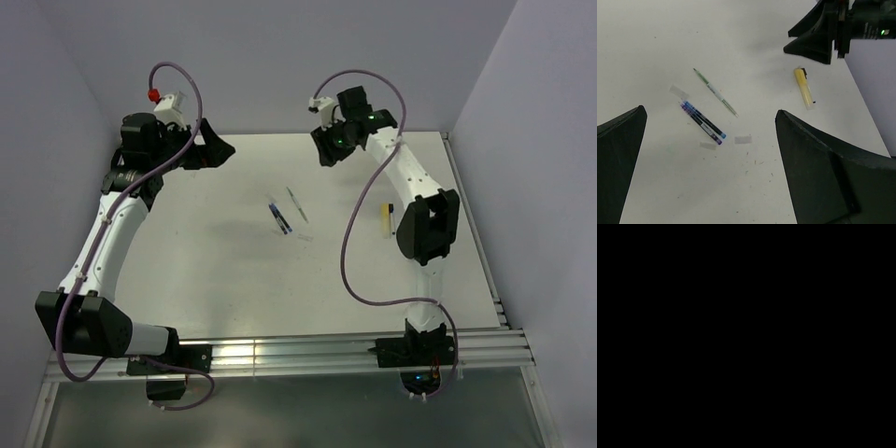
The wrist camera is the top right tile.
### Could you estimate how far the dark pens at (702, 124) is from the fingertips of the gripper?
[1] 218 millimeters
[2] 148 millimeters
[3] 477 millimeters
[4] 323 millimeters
[4] 323 millimeters

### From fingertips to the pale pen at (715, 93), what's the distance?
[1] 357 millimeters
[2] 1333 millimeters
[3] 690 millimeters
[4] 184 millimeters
[1] 357 millimeters

